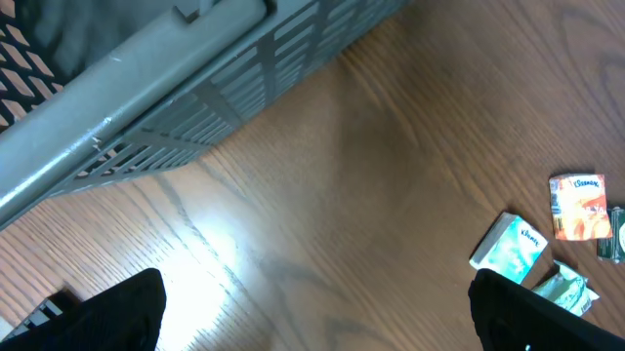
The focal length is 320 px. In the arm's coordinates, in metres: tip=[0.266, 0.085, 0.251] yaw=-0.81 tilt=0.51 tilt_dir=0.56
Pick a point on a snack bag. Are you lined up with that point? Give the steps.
Snack bag: at (578, 189)
Where the gripper would land: (287, 216)
Error right in the image: about 0.326 m
Error up in the image: about 0.033 m
Image right, in the arm's axes = (cos(yaw), sin(yaw)) = (cos(-0.81), sin(-0.81)) = (0.689, -0.724)
Image up, in the arm's axes = (-sin(yaw), cos(yaw)) = (0.724, 0.689)
Move = error right * image right + error up * image up = 0.326 * (0.689, -0.724) + 0.033 * (0.724, 0.689) = (0.249, -0.213) m
Target = tip + move = (0.266, 0.085) + (0.249, -0.213) = (0.515, -0.128) m
Distance to move = sqrt(0.249^2 + (-0.213)^2) = 0.328 m
Lined up (within 0.02 m)? 0.328 >= 0.02, so no
